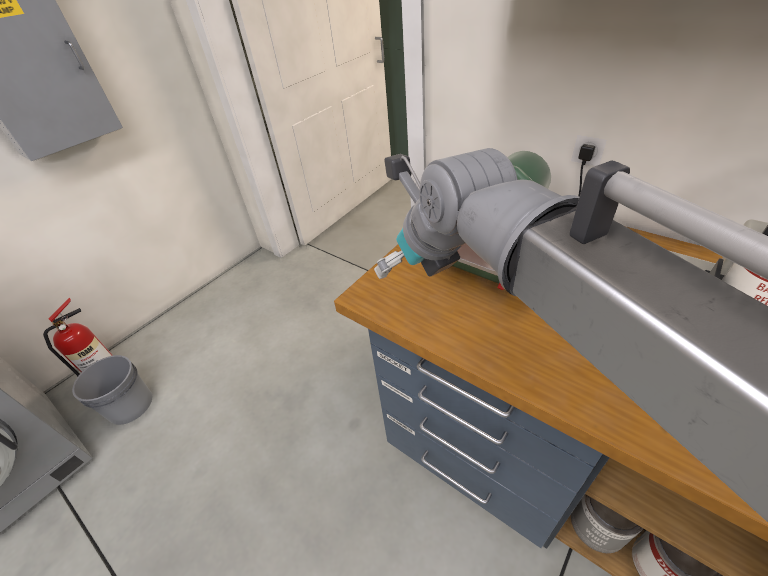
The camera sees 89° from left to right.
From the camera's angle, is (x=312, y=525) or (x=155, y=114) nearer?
(x=312, y=525)

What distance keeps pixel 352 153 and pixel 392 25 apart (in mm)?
935

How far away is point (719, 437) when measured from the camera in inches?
7.21

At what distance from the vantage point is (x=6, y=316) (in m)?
1.801

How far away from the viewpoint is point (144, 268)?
2226 millimetres

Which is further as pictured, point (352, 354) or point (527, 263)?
point (352, 354)

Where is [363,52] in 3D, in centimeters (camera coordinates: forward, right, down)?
(259.6, -13.6, -155.8)

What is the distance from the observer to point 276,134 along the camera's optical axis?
89.00 inches

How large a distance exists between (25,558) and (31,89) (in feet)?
5.810

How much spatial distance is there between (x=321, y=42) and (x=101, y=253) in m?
1.687

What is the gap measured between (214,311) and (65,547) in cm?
123.6

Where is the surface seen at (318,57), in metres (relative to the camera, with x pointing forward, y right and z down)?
(2.311, -0.386, -1.357)

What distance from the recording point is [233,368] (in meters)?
2.044

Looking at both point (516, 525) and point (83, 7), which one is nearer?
point (516, 525)

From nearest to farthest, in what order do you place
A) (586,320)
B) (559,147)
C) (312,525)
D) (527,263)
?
1. (586,320)
2. (527,263)
3. (559,147)
4. (312,525)

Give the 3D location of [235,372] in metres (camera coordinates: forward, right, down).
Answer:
(2.024, -0.766, 0.436)

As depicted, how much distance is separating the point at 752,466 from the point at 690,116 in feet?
3.513

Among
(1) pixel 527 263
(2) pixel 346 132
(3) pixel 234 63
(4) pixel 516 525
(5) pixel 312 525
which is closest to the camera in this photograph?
(1) pixel 527 263

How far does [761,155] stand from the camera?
901 mm

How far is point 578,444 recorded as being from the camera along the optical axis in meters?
0.838

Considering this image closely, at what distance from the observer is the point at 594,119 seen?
106.5cm

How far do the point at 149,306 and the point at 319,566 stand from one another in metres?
1.740

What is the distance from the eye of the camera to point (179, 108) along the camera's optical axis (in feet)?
6.780
